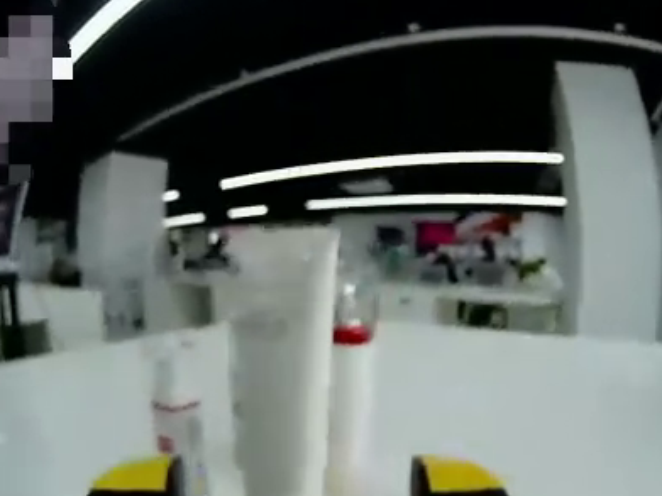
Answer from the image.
Operator: Please report the distance between the lens and the small white bottle near column 176, row 413. A rough figure will do. Tell me briefly.
Robot: The small white bottle near column 176, row 413 is at a depth of 8 in.
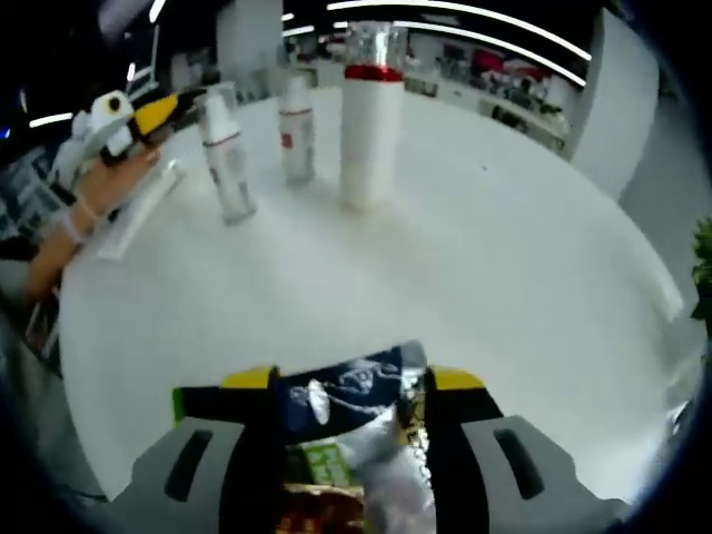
Operator: Please report the distance between the lens and point column 305, row 175. A rough figure will do. Tell me briefly.
Robot: Point column 305, row 175 is at a depth of 9 in.
